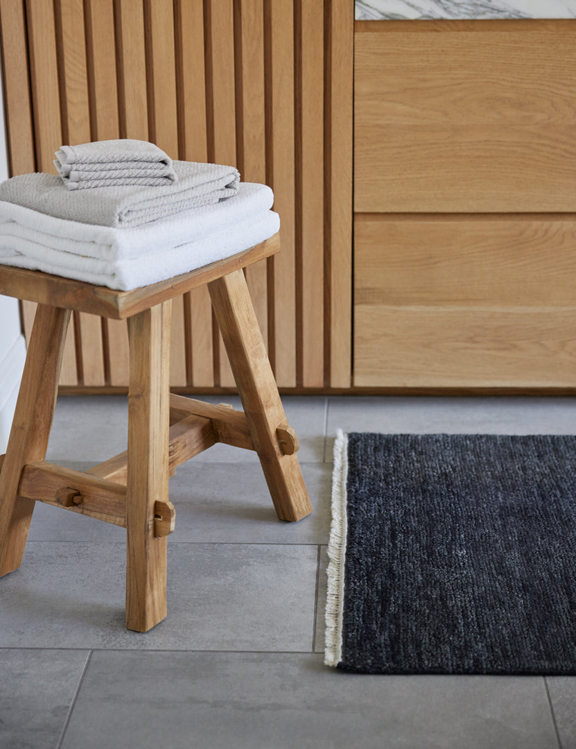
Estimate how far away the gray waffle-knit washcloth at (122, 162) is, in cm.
227.8
